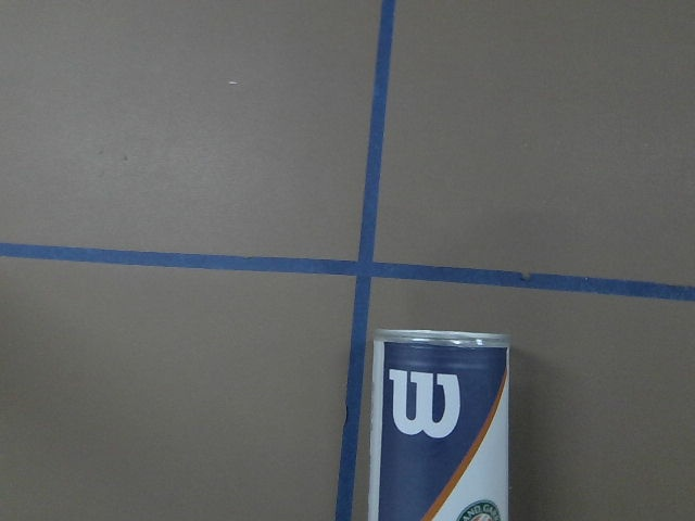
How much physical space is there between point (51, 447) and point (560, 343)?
328mm

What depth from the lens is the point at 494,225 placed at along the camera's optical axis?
0.983ft

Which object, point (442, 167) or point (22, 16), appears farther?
point (22, 16)

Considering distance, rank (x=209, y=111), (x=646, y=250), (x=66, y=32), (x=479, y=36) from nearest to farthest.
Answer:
(x=646, y=250), (x=479, y=36), (x=209, y=111), (x=66, y=32)

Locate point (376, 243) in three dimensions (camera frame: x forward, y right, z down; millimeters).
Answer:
(309, 18, -12)

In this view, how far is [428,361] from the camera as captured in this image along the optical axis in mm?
235

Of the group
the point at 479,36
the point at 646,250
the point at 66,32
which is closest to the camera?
the point at 646,250

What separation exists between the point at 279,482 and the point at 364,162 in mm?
203

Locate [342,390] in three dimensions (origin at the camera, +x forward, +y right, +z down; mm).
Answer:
(305, -3, 77)

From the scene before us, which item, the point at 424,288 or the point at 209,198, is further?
the point at 209,198

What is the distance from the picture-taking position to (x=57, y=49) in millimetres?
358

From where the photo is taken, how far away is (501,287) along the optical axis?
29.6 cm

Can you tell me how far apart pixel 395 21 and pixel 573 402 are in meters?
0.26

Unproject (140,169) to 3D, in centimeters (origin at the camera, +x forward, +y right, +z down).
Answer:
(33.8, -13.9, -6.2)

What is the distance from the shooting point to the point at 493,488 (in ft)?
0.77

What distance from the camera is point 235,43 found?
0.34 metres

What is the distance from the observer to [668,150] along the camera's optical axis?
29.0cm

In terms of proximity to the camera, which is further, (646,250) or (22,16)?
(22,16)

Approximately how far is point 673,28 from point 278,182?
0.25 m

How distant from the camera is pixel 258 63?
0.33 meters

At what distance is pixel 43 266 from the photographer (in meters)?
0.34

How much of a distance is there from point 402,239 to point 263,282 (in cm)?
9.1

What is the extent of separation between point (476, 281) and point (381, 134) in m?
0.11
